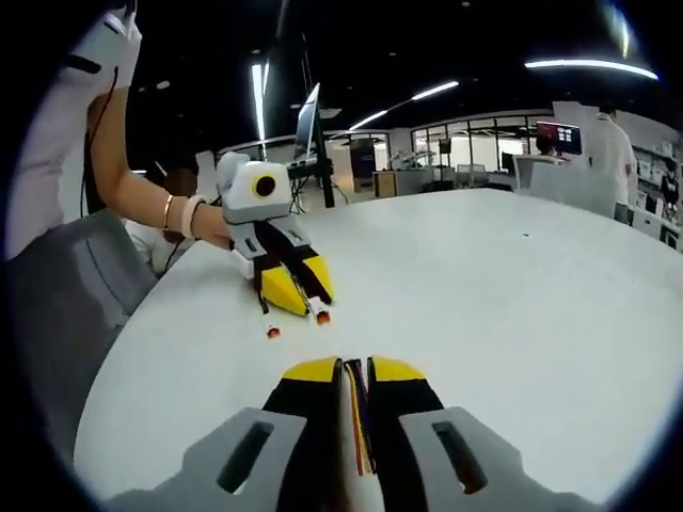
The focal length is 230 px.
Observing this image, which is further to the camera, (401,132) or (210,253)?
(401,132)

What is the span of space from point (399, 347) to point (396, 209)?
44.9cm

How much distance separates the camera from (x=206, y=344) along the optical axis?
15.1cm

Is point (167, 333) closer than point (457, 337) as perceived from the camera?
No

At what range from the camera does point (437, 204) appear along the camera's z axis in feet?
1.865

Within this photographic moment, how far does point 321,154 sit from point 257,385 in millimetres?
722

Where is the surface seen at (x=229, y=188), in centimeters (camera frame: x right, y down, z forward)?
(-12.8, -7.8, 20.9)

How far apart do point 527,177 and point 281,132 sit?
556.6 cm

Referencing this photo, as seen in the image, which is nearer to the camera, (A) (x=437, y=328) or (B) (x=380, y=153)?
(A) (x=437, y=328)

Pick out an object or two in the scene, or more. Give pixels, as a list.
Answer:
- monitor (562,137)
- grey chair (64,320)

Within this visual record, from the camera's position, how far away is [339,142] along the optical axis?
5082 mm

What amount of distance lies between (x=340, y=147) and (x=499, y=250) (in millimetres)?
5559

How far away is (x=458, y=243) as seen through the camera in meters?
0.289

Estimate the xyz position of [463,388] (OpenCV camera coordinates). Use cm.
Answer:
(6.2, 7.0, 9.7)

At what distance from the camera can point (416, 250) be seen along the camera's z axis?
0.288 meters

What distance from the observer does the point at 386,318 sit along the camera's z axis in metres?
0.167

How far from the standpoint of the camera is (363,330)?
15.8cm

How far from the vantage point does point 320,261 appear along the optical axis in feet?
0.694
